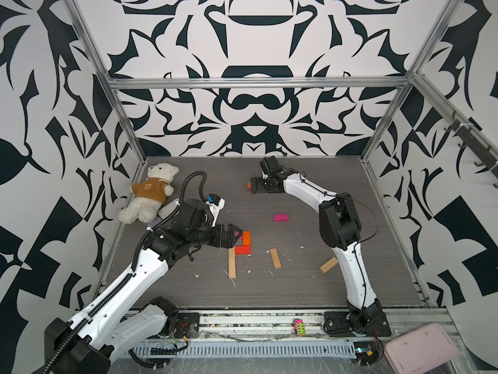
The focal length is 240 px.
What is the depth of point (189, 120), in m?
1.102
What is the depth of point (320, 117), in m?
1.103
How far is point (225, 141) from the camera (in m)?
1.203
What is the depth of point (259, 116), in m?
1.093
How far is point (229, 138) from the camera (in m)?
1.184
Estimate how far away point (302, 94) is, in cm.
101.0
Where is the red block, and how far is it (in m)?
(245, 249), 0.913 m
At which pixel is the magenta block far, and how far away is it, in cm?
(277, 217), 100.0 cm
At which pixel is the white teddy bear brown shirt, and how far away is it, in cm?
(150, 193), 99.6 cm
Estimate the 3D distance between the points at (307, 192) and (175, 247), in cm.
39.0
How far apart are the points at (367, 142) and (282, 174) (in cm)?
69.5
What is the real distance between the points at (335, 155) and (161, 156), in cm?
94.0
